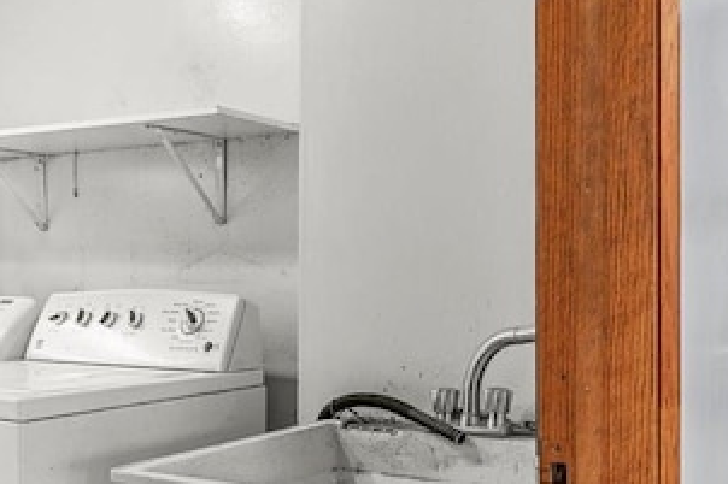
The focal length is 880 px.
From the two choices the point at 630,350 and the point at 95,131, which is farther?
the point at 95,131

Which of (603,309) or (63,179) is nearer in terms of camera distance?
(603,309)

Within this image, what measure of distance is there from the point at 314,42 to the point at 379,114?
0.80 ft

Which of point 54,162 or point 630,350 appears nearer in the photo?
point 630,350

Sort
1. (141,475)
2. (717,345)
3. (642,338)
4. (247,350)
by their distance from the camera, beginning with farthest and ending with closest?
(247,350)
(141,475)
(717,345)
(642,338)

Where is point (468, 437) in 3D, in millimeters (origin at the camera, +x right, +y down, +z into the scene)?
(194, 359, 1596)

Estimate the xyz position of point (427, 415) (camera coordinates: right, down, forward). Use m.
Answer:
(0.12, 0.33, 1.67)

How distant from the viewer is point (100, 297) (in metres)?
2.30

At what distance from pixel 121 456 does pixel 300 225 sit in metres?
0.62

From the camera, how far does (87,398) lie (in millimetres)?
1630

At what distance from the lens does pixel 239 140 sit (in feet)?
7.49

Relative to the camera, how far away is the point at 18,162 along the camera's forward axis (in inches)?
107

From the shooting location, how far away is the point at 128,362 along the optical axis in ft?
7.00

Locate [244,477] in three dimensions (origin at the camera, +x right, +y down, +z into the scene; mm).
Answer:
(-204, 409, 1523)

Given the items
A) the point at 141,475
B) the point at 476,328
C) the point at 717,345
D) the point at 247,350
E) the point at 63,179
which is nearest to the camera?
the point at 717,345

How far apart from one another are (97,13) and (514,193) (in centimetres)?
147

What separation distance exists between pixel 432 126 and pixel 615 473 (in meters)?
1.22

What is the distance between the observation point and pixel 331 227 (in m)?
1.93

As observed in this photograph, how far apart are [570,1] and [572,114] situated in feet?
0.29

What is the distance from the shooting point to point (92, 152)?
2567 millimetres

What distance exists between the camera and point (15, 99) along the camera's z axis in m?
2.77

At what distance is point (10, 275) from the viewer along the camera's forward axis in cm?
273

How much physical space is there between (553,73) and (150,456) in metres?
1.33
